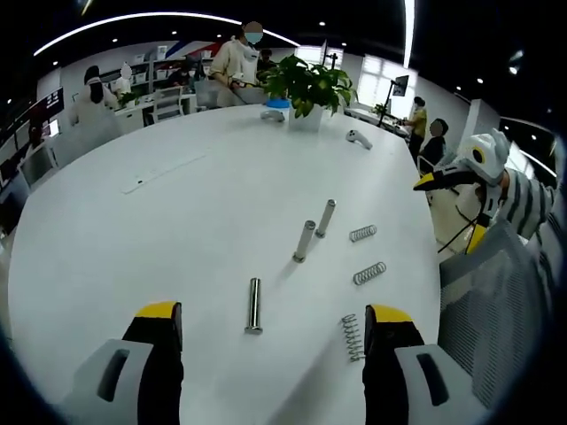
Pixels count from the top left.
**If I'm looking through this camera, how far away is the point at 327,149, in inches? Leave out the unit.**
23

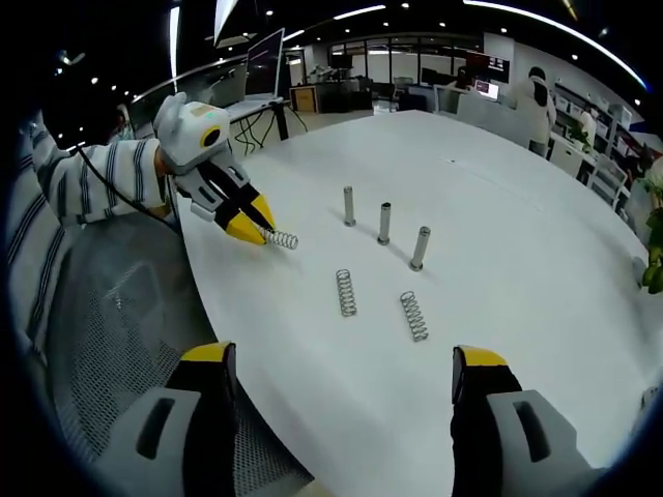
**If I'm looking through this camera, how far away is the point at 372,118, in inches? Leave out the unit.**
31

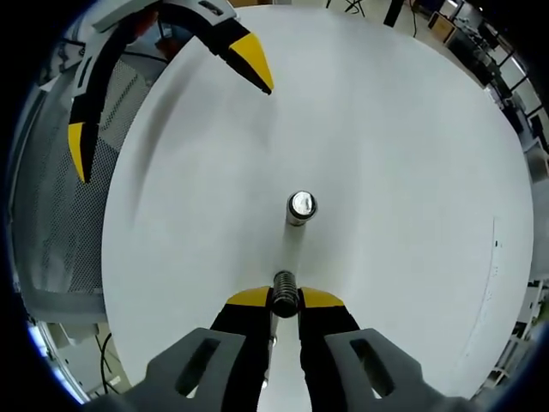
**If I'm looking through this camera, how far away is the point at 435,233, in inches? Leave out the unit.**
5

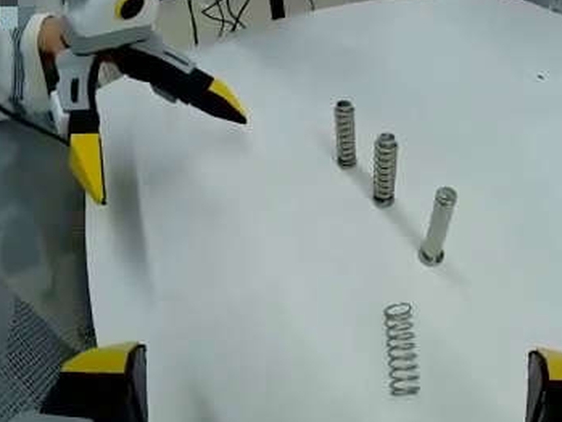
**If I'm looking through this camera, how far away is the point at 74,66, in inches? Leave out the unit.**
8

